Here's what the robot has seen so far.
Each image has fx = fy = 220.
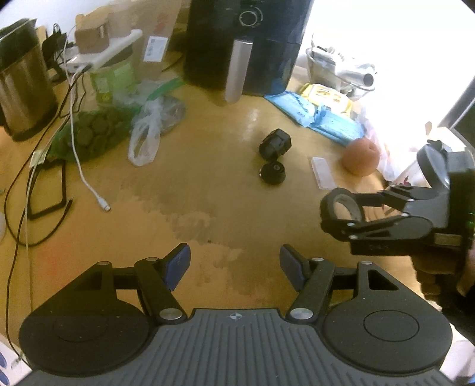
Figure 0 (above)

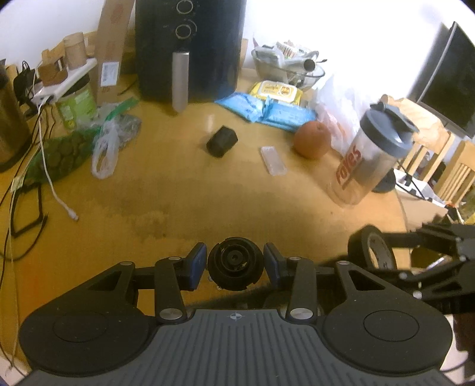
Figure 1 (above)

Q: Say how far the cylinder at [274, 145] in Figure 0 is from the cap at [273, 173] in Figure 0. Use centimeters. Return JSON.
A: {"estimate_cm": 4.7}
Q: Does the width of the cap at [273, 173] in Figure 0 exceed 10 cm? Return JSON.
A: {"estimate": false}
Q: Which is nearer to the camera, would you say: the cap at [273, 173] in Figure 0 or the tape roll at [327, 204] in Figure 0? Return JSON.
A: {"estimate": "tape roll"}
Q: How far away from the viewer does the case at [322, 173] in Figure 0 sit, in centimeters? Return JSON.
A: {"estimate_cm": 37.6}
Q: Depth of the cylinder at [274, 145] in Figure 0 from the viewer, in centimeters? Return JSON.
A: {"estimate_cm": 34.7}
